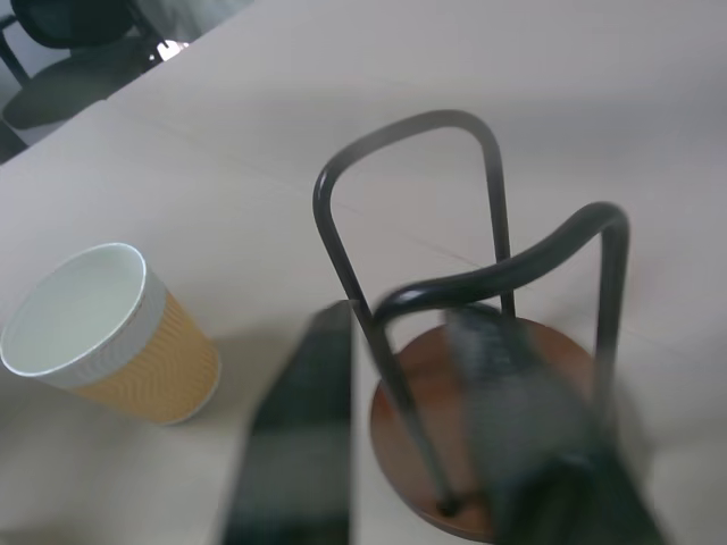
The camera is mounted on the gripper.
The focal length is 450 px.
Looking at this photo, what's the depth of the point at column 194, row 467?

around 23 cm

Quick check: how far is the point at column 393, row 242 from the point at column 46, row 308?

around 20 cm

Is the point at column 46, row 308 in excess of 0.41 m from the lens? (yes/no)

no

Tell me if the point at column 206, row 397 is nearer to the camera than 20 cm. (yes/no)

no

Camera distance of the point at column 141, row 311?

around 20 cm

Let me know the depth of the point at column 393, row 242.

around 30 cm

